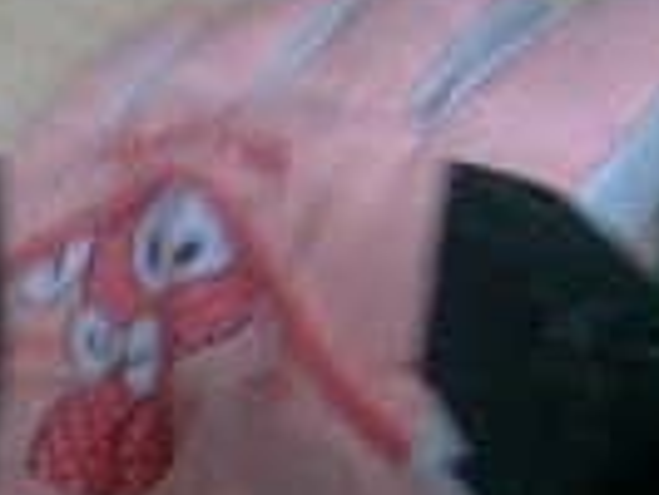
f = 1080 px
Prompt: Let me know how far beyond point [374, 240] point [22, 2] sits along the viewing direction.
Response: 0.116m

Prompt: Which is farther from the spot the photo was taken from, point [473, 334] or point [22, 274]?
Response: Point [22, 274]

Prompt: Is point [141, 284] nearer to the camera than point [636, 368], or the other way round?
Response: Point [636, 368]

